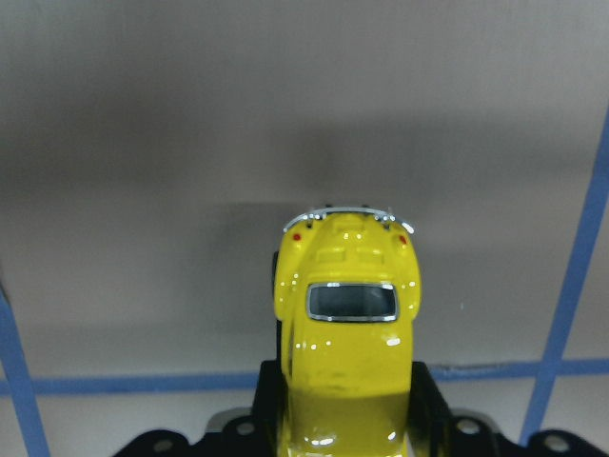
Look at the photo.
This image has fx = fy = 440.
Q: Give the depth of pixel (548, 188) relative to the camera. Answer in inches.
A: Roughly 7.1 inches.
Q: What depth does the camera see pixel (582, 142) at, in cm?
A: Roughly 17.3 centimeters.
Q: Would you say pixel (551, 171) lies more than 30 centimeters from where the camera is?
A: No.
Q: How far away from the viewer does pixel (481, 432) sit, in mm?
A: Roughly 110 millimeters.
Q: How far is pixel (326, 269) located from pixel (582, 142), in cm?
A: Roughly 12.1 centimeters.
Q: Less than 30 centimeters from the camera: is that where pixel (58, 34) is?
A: Yes.
